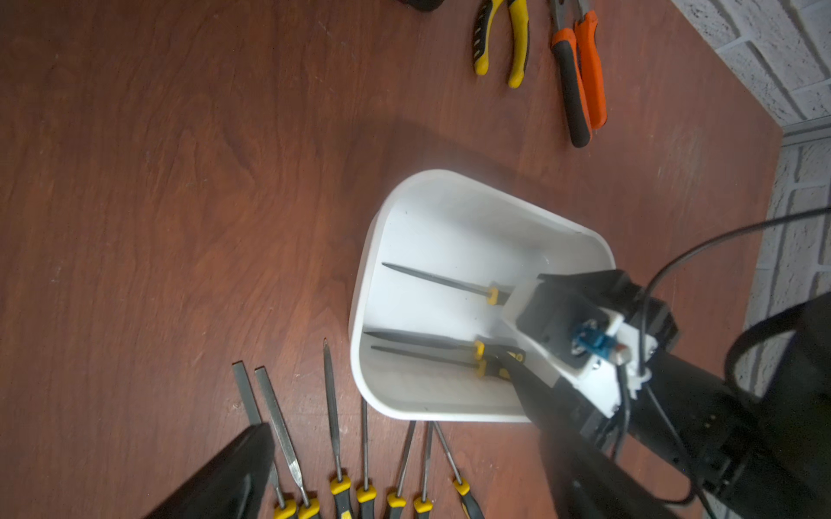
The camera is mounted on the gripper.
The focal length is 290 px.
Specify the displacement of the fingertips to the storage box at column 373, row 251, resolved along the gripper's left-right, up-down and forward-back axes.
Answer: 2.2 cm left, 1.3 cm up, 10.7 cm forward
